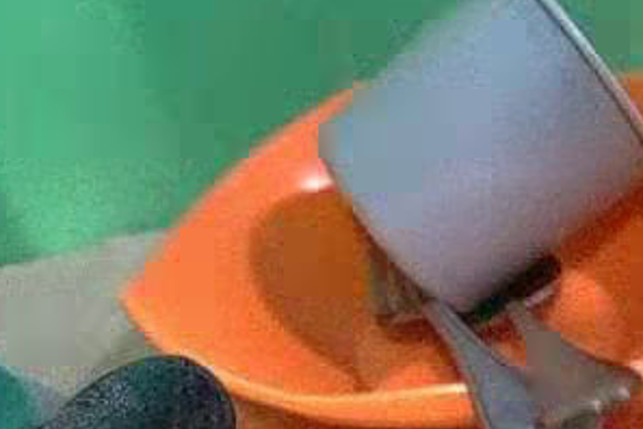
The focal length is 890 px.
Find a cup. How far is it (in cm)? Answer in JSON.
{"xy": [496, 137], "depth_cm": 24.0}
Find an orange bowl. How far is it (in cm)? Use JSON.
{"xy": [256, 289], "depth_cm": 26.7}
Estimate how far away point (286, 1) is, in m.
0.369
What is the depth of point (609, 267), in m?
0.289
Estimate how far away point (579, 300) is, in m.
0.288
